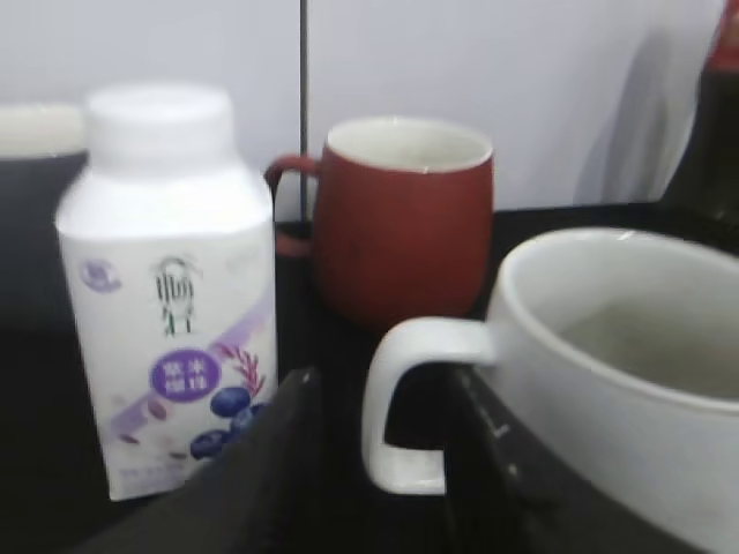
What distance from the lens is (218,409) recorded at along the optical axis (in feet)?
0.58

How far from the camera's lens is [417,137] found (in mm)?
300

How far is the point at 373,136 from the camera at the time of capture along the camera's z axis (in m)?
0.30

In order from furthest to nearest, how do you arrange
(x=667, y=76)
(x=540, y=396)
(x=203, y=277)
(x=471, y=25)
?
(x=667, y=76)
(x=471, y=25)
(x=203, y=277)
(x=540, y=396)

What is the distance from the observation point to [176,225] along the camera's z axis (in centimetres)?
15.1

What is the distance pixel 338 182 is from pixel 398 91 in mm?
134

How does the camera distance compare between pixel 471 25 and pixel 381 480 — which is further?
pixel 471 25

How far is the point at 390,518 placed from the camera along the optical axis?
7.00 inches

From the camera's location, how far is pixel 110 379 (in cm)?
16.3

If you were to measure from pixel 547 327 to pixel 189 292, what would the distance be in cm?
11.5

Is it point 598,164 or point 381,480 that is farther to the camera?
point 598,164

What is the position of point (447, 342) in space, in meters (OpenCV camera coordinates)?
(0.021, 0.022, 0.151)

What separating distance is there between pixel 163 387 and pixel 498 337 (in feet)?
0.32

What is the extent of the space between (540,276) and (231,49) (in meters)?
0.23

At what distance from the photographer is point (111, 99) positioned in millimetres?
156

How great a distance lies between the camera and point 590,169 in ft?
1.39

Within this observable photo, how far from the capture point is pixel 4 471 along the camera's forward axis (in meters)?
0.19

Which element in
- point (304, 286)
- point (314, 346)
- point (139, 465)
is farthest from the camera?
point (304, 286)

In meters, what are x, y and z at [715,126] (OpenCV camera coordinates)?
(0.203, -0.077, 0.337)

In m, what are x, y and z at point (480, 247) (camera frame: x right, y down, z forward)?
(0.053, -0.005, 0.269)

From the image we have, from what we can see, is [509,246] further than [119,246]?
Yes

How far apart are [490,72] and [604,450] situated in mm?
295

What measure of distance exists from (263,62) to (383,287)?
16.3cm
